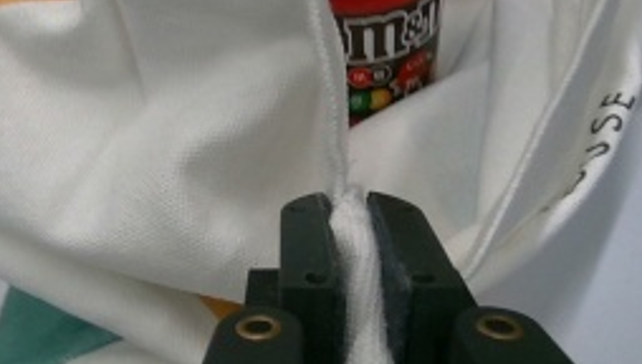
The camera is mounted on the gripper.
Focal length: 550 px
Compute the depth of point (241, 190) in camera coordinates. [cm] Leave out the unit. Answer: 11.1
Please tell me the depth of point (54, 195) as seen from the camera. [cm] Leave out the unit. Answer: 10.5
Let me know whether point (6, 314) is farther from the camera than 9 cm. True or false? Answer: true
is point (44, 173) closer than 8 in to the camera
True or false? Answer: true
